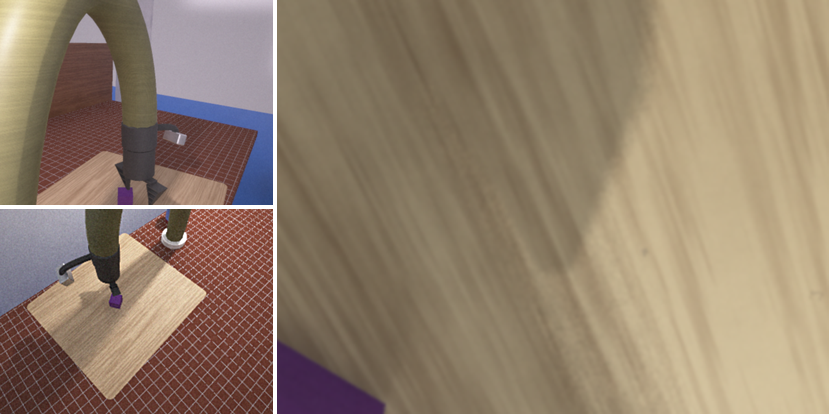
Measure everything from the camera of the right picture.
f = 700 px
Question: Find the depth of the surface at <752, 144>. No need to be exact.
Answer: ~15 centimeters

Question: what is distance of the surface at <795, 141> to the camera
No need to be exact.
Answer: ~15 centimeters

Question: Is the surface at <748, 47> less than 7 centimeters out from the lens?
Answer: no

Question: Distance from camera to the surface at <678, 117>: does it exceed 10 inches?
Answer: no

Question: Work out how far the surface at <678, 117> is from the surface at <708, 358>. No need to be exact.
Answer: ~6 centimeters

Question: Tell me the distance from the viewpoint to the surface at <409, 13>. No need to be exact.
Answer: ~13 centimeters

